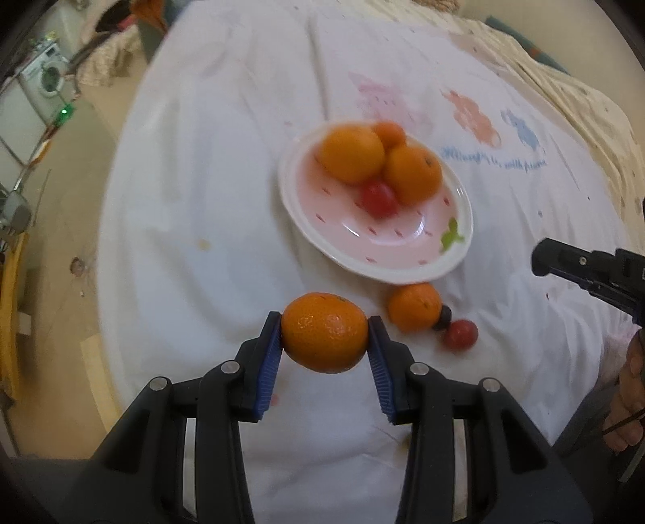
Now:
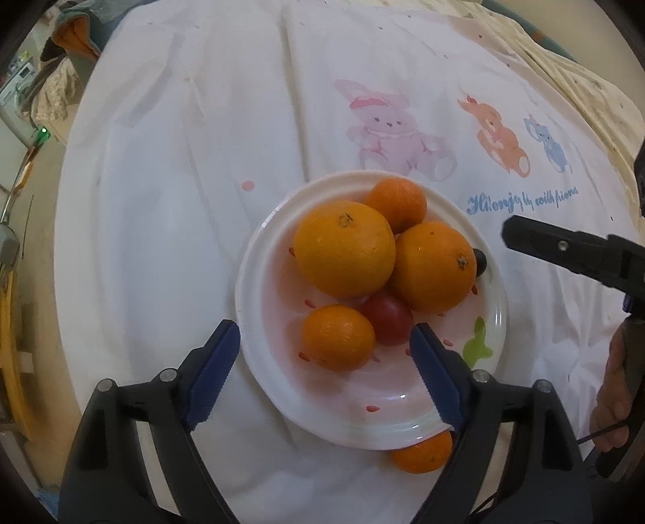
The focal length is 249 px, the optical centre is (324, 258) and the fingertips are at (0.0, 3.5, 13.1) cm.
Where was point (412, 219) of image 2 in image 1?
[397, 142]
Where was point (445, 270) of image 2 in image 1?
[418, 166]
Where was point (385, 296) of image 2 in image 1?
[378, 182]
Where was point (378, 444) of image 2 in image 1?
[377, 276]
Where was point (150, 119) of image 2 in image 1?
[214, 80]
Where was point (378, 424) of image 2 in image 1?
[376, 267]
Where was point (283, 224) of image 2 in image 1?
[311, 141]
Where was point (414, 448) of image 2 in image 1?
[409, 289]
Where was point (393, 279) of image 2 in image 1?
[384, 173]
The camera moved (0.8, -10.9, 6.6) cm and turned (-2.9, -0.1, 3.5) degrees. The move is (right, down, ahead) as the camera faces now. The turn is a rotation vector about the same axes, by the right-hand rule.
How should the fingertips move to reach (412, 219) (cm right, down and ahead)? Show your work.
In image 1: (397, 142)
Lens distortion: too large to triangulate
Depth by eye ≈ 16.1 cm
Right of the camera ≈ 6.0 cm
Down from the camera ≈ -2.7 cm
Offset = (right, down, depth) − fingertips = (6.0, -2.7, 16.1) − (0.0, 3.5, 13.1) = (6.0, -6.2, 3.0) cm
Would closing now pinch that exact spot? no
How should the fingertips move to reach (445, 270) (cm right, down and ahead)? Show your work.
In image 1: (418, 166)
Lens distortion: too large to triangulate
Depth by eye ≈ 13.5 cm
Right of the camera ≈ 7.2 cm
Down from the camera ≈ 0.7 cm
Offset = (right, down, depth) − fingertips = (7.2, 0.7, 13.5) − (0.0, 3.5, 13.1) = (7.2, -2.8, 0.4) cm
Would closing now pinch that exact spot? no
